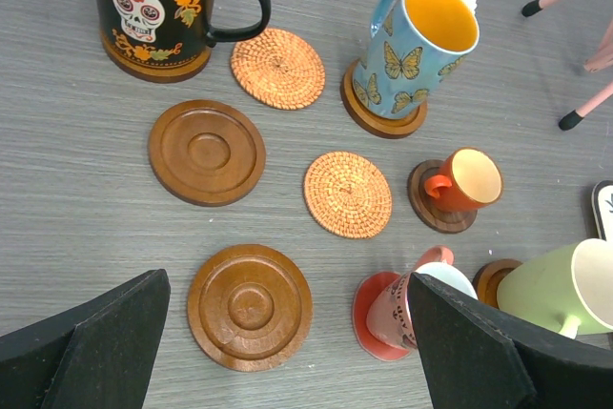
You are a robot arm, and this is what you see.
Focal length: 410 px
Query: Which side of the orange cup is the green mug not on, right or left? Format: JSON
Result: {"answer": "left"}
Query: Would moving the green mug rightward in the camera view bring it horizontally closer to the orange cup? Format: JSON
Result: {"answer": "no"}
